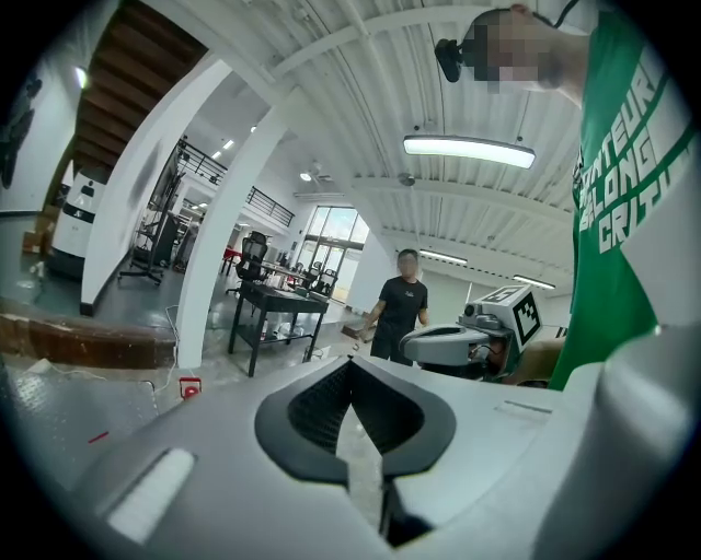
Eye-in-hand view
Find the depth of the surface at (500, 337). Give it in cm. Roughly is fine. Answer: 15 centimetres
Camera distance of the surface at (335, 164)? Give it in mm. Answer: 2037 millimetres
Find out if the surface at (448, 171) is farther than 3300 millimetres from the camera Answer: No
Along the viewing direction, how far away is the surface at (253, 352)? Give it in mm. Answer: 1307 millimetres
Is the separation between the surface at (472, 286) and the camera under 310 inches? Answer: Yes
